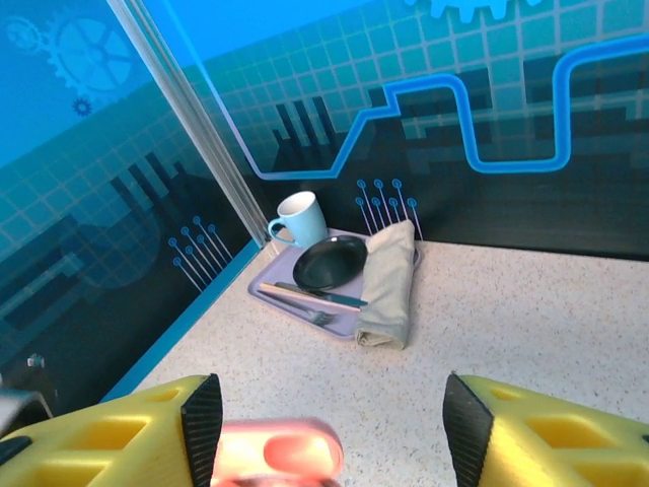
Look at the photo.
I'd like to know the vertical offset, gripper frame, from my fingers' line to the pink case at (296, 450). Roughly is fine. 2 inches down.
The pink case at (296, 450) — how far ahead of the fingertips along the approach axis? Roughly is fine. 1 inch.
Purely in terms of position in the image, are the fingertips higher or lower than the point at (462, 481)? In the image, the fingertips appear higher than the point at (462, 481).
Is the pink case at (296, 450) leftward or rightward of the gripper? Left.
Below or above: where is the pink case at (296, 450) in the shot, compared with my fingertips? The pink case at (296, 450) appears below the fingertips in the shot.
